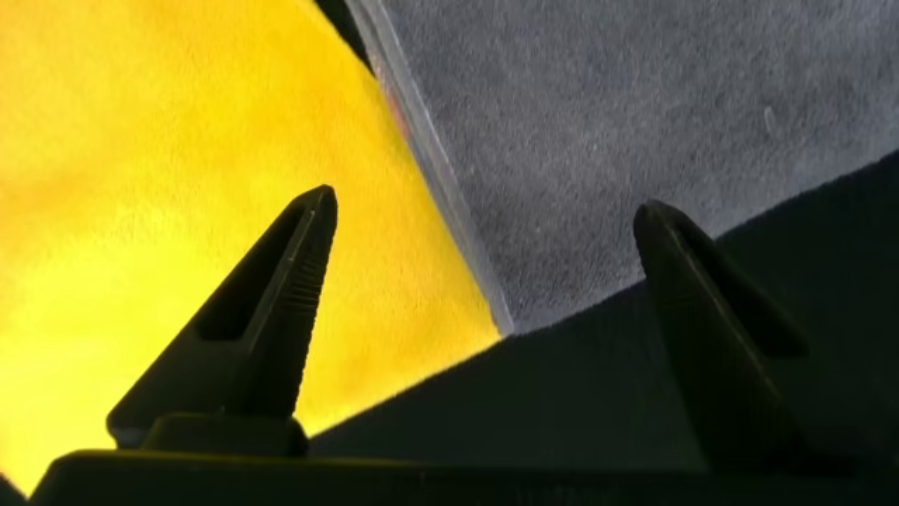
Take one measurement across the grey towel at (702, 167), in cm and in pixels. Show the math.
Physical size ≈ 16.0 cm
Edge pixels: (420, 167), (861, 167)
Size in pixels = 861 - 420 = 441 px
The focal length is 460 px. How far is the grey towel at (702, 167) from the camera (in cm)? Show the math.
Depth = focal length · physical size / size in pixels = 460 · 16.0 / 441 = 16.7 cm
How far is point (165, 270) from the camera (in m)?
0.20
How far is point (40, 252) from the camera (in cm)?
20.0
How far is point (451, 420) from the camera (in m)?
0.21
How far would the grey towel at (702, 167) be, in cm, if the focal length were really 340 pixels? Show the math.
Depth = focal length · physical size / size in pixels = 340 · 16.0 / 441 = 12.3 cm
